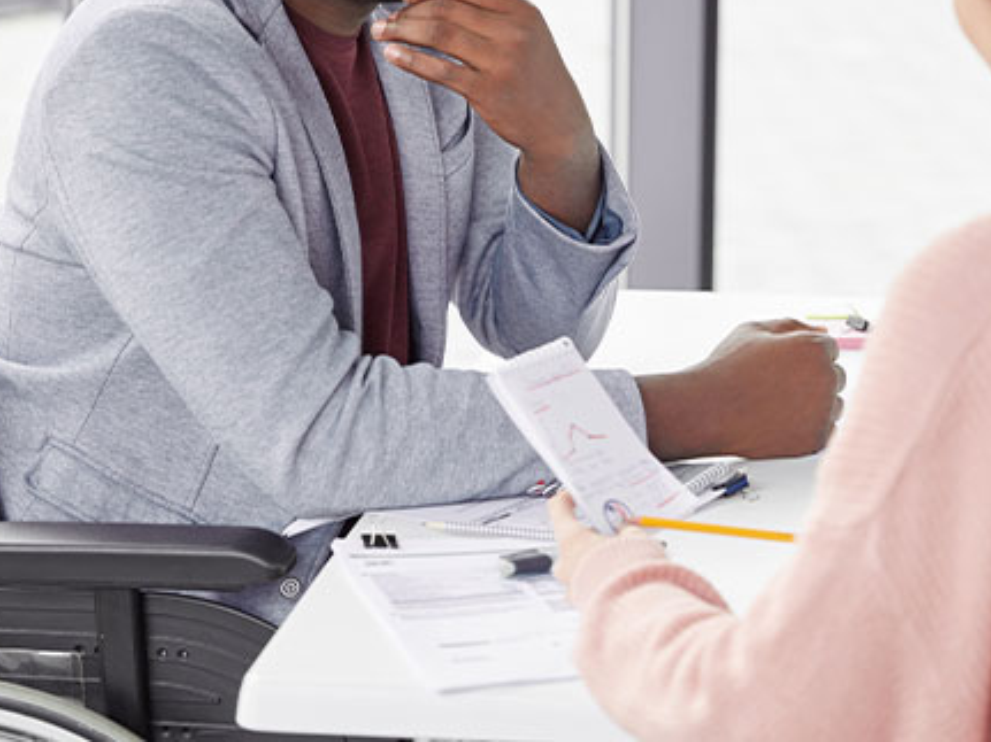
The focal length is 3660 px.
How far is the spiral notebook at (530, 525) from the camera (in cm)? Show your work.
Edge pixels: (438, 532), (746, 474)
True span ≈ 23.2 cm
Apparent span = √((746 - 438)² + (532 - 474)²) = 313 px
Depth = focal length × true span / apparent span = 3660 × 23.2 / 313 = 271.3 cm
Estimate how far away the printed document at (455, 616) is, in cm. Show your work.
Edge pixels: (362, 602), (574, 616)
True span ≈ 14.6 cm
Apparent span = √((574 - 362)² + (616 - 602)²) = 212 px
Depth = focal length × true span / apparent span = 3660 × 14.6 / 212 = 252.1 cm
